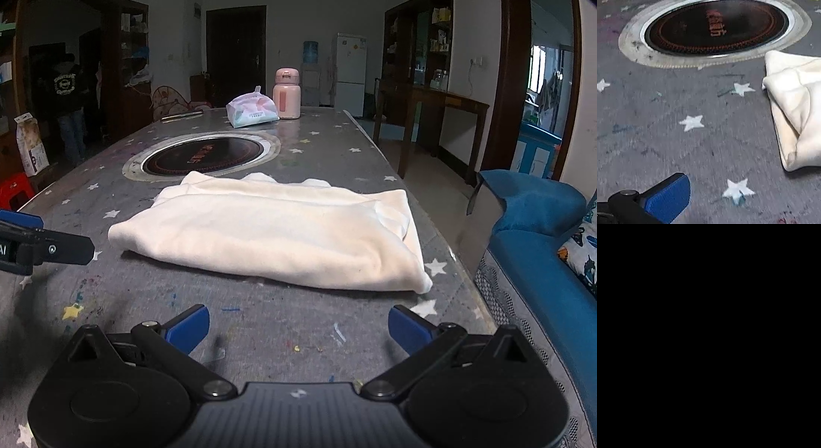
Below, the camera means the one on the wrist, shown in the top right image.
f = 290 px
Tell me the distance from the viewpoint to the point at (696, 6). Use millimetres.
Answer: It's roughly 530 millimetres from the lens.
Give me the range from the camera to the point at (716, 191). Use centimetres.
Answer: About 21.3 centimetres from the camera.
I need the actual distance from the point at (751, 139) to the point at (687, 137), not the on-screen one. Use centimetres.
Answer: They're about 5.8 centimetres apart.
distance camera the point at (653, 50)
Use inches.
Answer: 16.2 inches, roughly.
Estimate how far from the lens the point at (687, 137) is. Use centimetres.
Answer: About 26.2 centimetres.
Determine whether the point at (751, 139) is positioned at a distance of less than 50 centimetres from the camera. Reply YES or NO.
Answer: YES.
